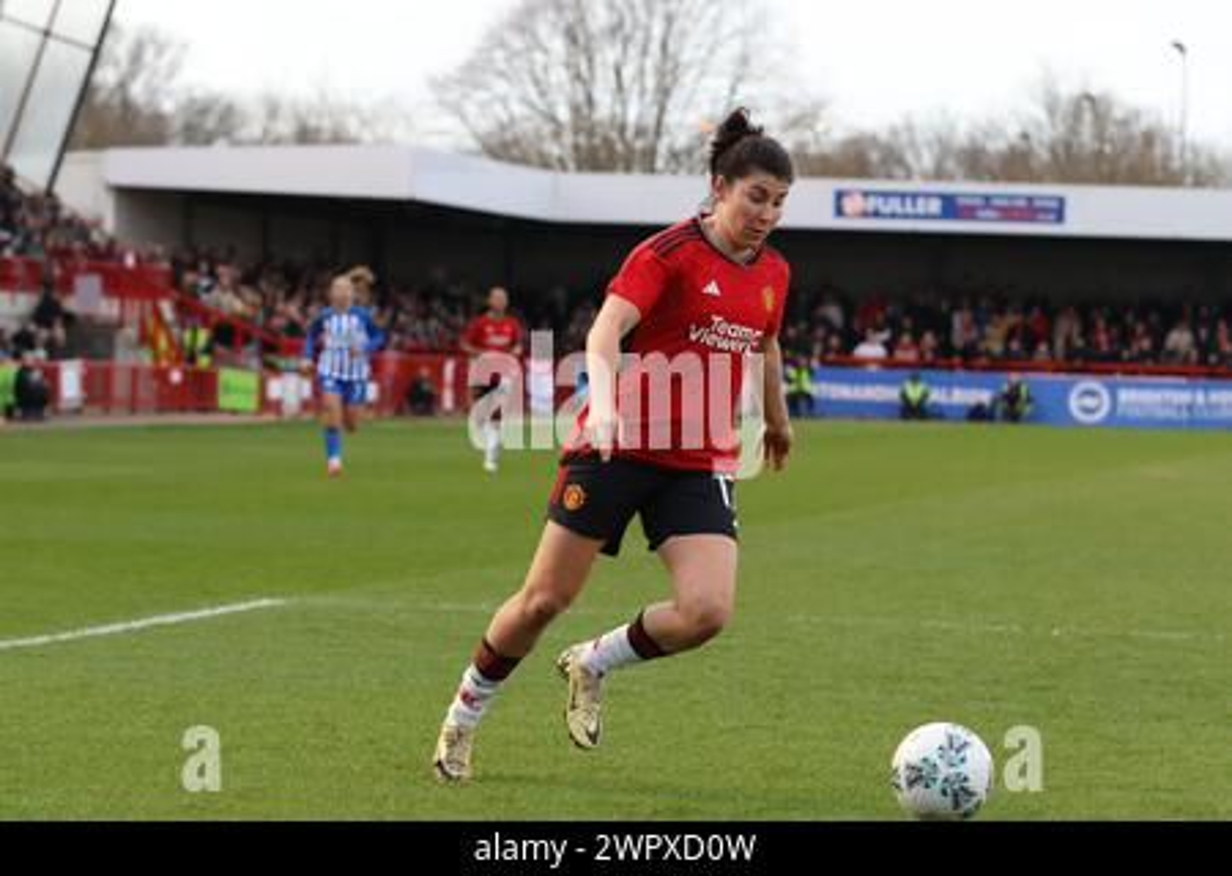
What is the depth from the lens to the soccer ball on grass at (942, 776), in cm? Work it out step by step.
Opposite edges: (889, 770), (994, 770)
True span across the line of sight ≈ 31.1 cm
Apparent span = 994 - 889 = 105 px
Focal length ≈ 2210 px
Depth = focal length × true span / apparent span = 2210 × 31.1 / 105 = 654.6 cm
